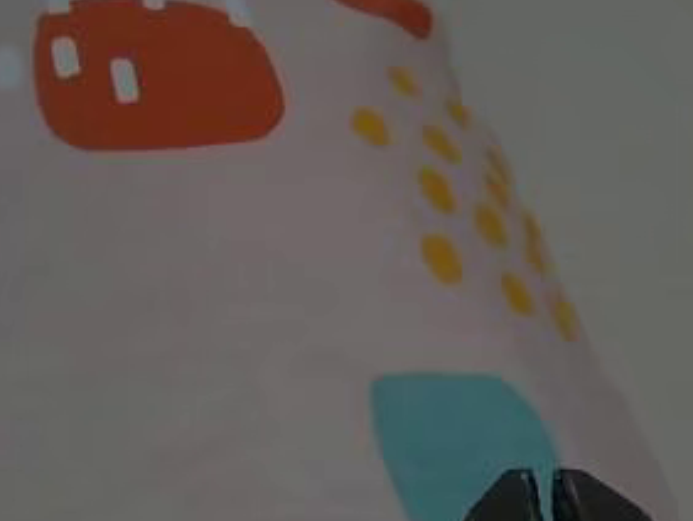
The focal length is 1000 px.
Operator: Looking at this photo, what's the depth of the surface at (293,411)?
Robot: The depth is 222 mm.
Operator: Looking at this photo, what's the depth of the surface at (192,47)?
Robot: The depth is 292 mm.
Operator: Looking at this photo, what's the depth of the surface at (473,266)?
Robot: The depth is 270 mm.
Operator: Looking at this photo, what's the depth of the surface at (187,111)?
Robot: The depth is 274 mm.
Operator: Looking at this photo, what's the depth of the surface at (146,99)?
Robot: The depth is 274 mm.
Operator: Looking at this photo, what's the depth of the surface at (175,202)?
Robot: The depth is 253 mm.
